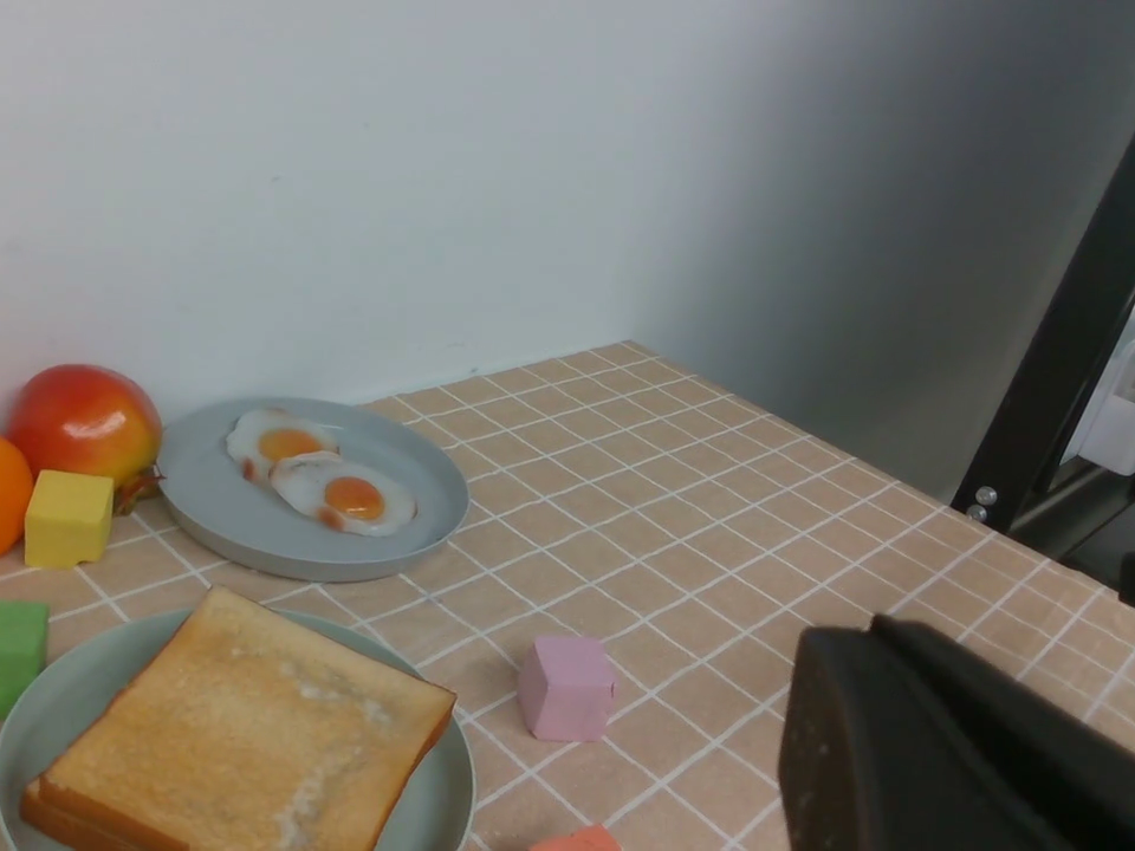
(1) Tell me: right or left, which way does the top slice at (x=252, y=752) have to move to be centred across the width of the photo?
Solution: Right.
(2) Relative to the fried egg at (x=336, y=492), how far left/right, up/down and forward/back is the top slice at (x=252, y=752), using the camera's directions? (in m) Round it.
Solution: Left by 0.01 meters; down by 0.09 meters; back by 0.24 meters.
